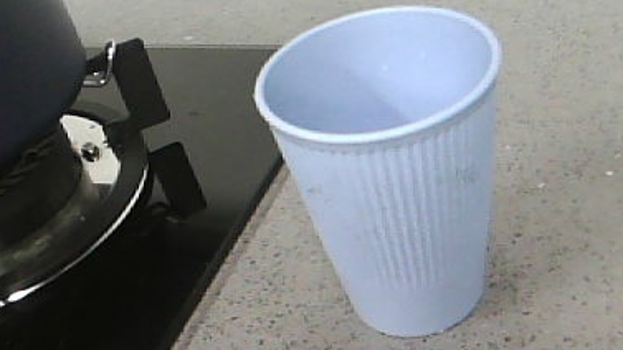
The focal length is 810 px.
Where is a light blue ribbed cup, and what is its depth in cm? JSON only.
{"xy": [392, 193], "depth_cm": 25.7}
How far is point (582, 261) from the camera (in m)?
0.336
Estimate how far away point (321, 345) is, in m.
0.327
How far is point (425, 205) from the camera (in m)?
0.263
